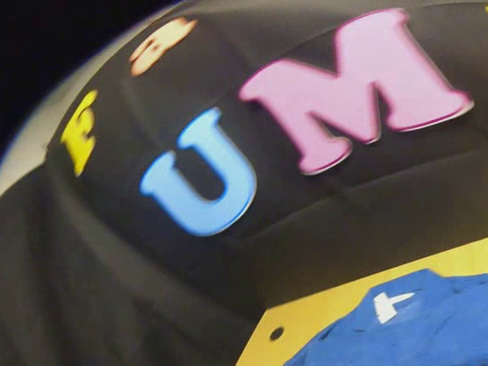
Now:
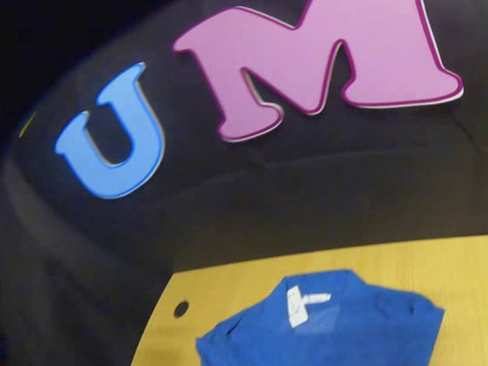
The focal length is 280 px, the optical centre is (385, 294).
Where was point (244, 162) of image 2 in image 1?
[325, 191]
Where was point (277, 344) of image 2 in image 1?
[369, 338]
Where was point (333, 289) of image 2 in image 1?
[414, 287]
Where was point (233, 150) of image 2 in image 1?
[314, 181]
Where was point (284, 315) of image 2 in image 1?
[374, 316]
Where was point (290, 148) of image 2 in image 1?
[359, 173]
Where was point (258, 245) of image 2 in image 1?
[344, 266]
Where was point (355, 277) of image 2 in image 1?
[432, 274]
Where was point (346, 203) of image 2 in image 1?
[412, 214]
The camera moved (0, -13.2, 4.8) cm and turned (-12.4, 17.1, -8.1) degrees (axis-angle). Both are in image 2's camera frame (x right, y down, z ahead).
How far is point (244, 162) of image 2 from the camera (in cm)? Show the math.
Match in image 1: (325, 191)
Lens distortion: too large to triangulate
Depth ≈ 37.4 cm
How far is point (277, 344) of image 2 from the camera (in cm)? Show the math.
Match in image 1: (369, 338)
Lens distortion: too large to triangulate
Depth ≈ 45.1 cm
